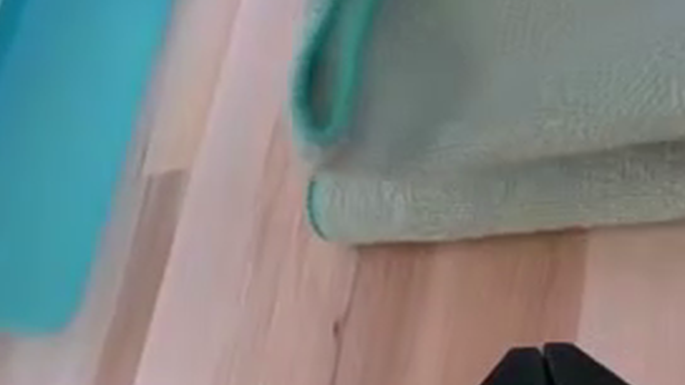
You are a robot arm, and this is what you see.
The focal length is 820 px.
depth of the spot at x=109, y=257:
34.7 cm.
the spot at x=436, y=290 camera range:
21.8 cm.
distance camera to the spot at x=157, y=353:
29.7 cm.
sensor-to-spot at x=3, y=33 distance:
33.2 cm.
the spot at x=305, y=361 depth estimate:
24.3 cm.
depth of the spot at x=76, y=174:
35.2 cm.
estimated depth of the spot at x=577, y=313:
18.5 cm.
